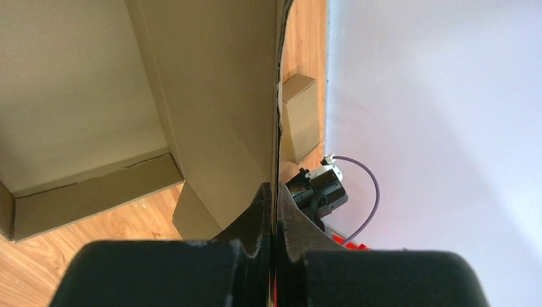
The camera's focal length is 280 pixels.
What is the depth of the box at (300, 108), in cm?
63.6
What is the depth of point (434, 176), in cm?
64.5
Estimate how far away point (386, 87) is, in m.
0.612
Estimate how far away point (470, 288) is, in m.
0.031
